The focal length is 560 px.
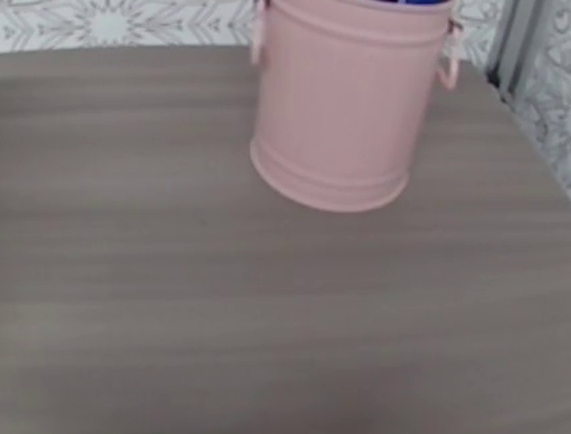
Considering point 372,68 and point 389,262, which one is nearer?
point 372,68

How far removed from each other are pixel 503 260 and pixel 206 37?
0.290 m

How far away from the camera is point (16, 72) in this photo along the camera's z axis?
1.174ft

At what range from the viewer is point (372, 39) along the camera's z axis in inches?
8.83

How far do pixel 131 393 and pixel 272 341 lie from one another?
62 mm

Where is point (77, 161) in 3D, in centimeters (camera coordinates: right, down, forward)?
(-11.5, -3.1, 29.4)

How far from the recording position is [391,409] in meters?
0.211

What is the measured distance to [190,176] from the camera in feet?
0.972

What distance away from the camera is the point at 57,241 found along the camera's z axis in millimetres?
250

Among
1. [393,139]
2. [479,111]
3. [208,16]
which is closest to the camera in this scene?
[393,139]

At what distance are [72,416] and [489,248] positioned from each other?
221 mm

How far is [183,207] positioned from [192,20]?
0.691ft

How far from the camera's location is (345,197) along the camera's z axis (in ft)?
0.937

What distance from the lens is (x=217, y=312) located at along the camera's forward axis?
0.234 meters

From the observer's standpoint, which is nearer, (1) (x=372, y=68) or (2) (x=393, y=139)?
(1) (x=372, y=68)

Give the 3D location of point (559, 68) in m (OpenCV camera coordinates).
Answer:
(0.242, -0.127, 0.424)

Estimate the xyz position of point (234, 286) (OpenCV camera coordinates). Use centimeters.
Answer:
(-2.2, 3.1, 24.6)

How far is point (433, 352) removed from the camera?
234 mm

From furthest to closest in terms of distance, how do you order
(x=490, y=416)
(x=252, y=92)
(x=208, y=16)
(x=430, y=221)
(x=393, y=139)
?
(x=208, y=16), (x=252, y=92), (x=430, y=221), (x=393, y=139), (x=490, y=416)

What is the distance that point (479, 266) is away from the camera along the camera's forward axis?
0.902 feet

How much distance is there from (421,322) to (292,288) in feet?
0.202

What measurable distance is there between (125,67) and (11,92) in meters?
0.083
